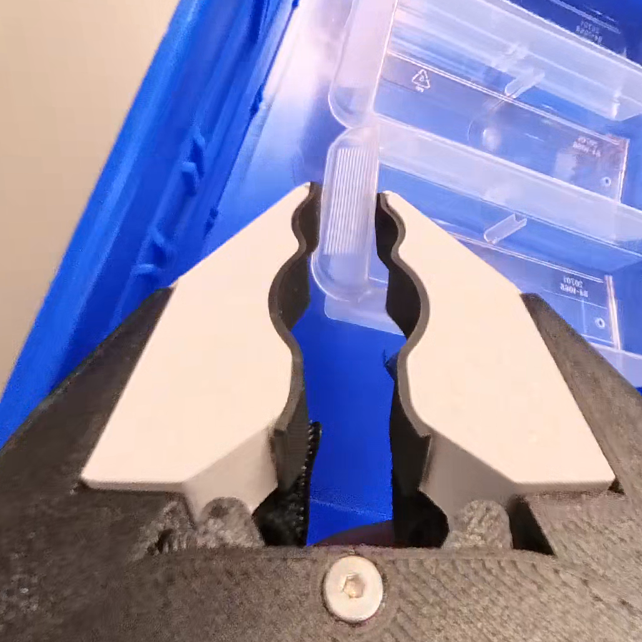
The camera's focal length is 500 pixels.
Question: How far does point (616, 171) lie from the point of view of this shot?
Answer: 212 mm

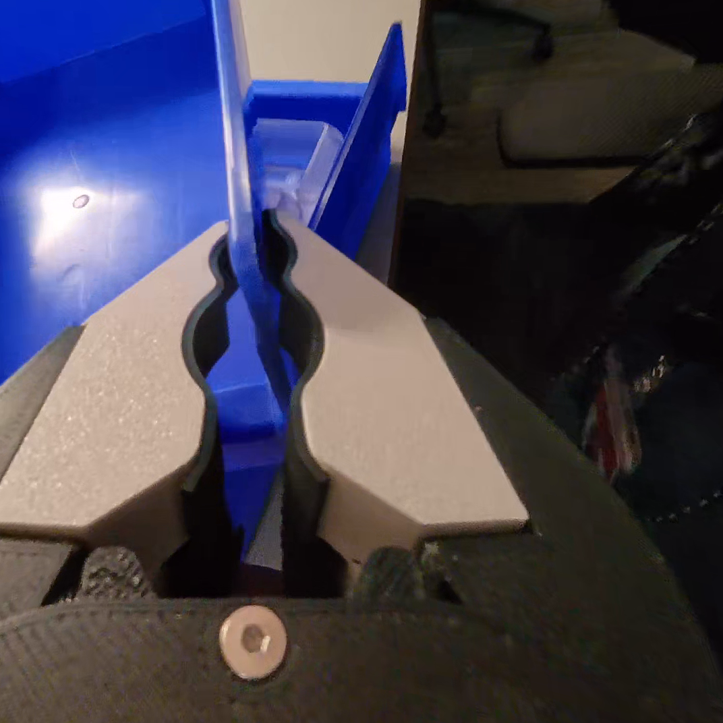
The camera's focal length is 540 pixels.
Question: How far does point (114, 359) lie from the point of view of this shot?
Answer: 82 mm

